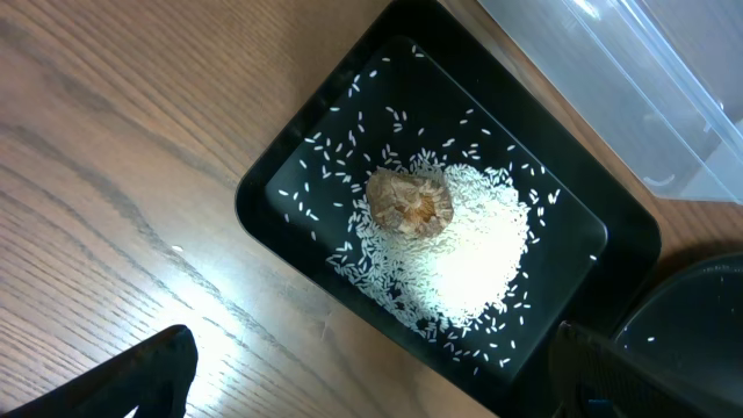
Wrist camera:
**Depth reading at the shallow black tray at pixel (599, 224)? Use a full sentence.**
Measured from the camera, the shallow black tray at pixel (599, 224) is 31.8 cm away.

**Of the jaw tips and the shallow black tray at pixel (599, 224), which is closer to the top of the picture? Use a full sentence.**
The shallow black tray at pixel (599, 224) is nearer the top of the picture than the jaw tips.

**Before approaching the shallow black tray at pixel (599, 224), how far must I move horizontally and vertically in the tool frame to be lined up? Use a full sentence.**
To line the gripper up with the shallow black tray at pixel (599, 224) in its own frame, it should move 19.1 cm to the right and 7.9 cm down.

